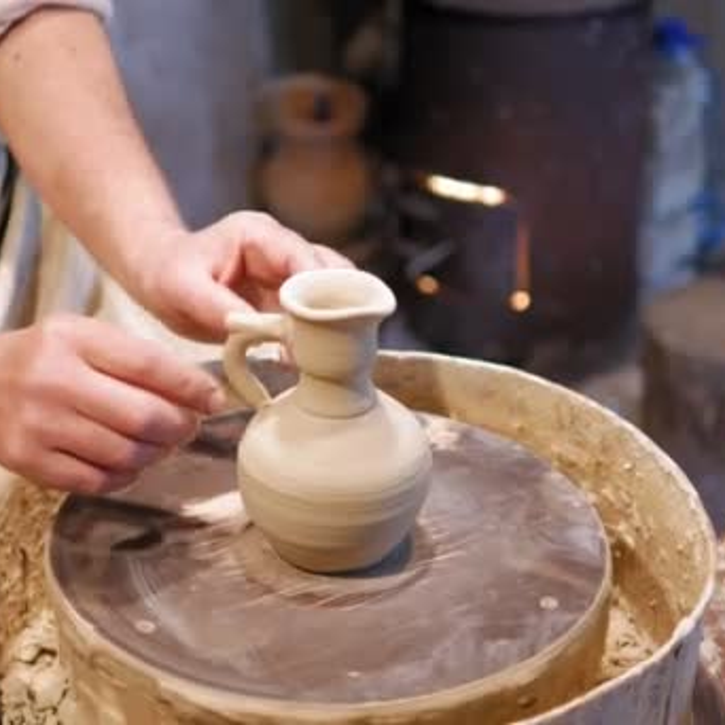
**Can the hand, opened 5.4 cm, get around the terracotta jug at 327,429?**
nope

**From the image, estimate how long the terracotta jug at 327,429 really is. (in cm) A rough figure will do. Tell me briefly.**
End to end, the terracotta jug at 327,429 spans about 15 cm.

**What's your best estimate of how long the potter's wheel at 357,626 is in cm? A rough figure will do. Tell me briefly.**
The longest side of the potter's wheel at 357,626 is approximately 29 cm.

**Checking: how far is the plastic bottle at 679,162 from my camera right now in cm? A rough figure will do. Tell me briefly.**
Along the camera's viewing axis, the plastic bottle at 679,162 is 274 cm out.

**What's the real length of the plastic bottle at 679,162, longest dimension in cm? A rough figure will do. Tell me briefly.**
Lengthwise, the plastic bottle at 679,162 comes in at around 31 cm.

